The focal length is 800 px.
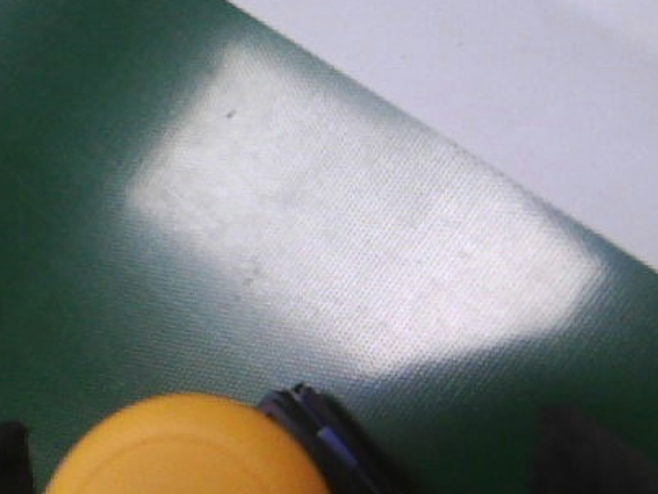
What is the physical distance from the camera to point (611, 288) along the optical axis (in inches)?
6.37

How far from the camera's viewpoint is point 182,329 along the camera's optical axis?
0.173 meters

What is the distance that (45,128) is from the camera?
0.623 ft

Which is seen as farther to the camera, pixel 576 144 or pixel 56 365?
pixel 576 144

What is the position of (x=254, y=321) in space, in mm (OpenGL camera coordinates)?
(-16, -16, -171)

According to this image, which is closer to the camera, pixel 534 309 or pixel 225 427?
pixel 225 427

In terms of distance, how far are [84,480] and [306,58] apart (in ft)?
0.382

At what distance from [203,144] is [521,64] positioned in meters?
0.115

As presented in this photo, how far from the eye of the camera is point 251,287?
173 mm

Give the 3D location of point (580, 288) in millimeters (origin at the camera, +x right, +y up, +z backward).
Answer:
(49, -8, -163)

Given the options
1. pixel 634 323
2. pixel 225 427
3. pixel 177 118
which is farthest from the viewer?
pixel 177 118

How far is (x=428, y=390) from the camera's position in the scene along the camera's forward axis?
6.41 inches

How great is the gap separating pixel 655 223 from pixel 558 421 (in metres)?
0.139

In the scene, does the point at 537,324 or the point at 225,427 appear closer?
the point at 225,427

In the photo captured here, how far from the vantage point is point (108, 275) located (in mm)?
179

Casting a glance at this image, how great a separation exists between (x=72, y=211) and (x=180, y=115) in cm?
3.4

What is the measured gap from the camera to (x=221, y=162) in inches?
7.11

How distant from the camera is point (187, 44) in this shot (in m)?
0.188

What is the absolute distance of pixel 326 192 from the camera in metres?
0.175

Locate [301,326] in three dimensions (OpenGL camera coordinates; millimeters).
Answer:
(-6, -17, -170)

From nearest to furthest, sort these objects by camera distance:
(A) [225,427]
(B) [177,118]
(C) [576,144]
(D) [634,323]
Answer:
(A) [225,427]
(D) [634,323]
(B) [177,118]
(C) [576,144]

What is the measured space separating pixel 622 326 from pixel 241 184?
83 mm
